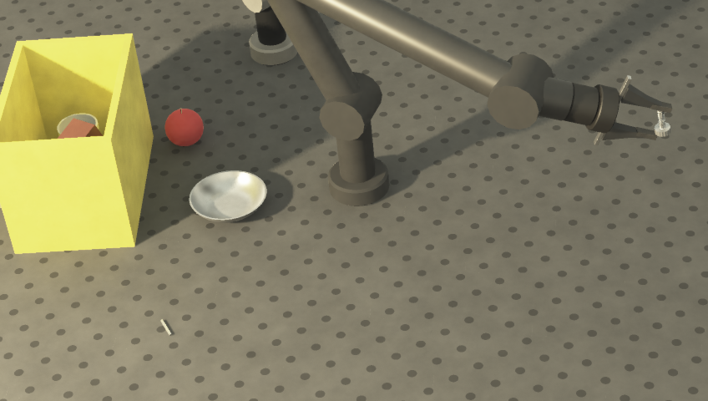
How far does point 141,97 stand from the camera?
107.93 inches

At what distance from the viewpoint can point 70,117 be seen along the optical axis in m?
2.756

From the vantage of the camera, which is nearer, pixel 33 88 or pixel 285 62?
pixel 33 88

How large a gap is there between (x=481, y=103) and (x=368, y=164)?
1.050 ft

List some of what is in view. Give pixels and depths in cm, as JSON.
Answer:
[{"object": "bowl", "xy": [228, 195], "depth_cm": 267.8}]

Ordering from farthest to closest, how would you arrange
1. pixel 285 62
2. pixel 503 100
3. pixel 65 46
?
pixel 285 62 → pixel 65 46 → pixel 503 100

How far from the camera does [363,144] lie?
2.581 metres

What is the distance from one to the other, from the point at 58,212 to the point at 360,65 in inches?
26.99

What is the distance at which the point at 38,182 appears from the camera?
8.259 ft

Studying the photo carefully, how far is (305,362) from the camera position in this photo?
7.752ft

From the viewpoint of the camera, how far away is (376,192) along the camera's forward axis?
262.3 centimetres

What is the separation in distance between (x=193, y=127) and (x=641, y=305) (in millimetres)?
855

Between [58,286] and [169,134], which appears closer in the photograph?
[58,286]

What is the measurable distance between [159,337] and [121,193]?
0.255 metres

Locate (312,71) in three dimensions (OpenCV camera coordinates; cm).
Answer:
(-6.5, -20.4, 250.8)

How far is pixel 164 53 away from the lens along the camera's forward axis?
3.037 m

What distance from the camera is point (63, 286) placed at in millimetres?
2541

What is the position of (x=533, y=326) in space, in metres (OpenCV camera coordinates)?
(0.271, 0.189, 2.382)
